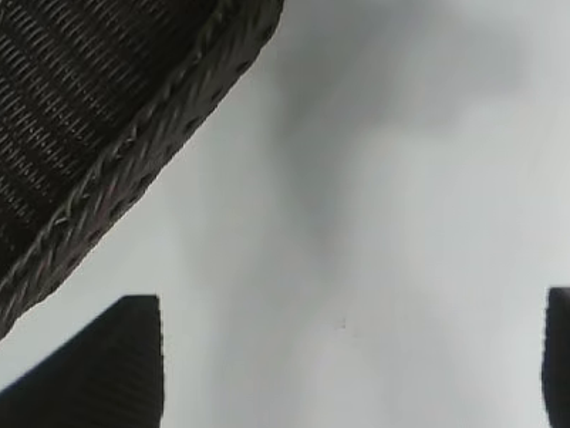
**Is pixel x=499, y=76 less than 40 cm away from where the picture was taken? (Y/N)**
Y

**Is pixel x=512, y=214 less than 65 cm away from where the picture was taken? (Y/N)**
Y

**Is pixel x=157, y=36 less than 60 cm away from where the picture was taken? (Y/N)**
Y

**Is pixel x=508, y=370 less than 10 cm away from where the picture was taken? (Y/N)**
N

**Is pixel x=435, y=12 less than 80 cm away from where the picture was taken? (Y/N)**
Y

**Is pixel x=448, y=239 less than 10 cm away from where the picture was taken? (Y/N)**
N

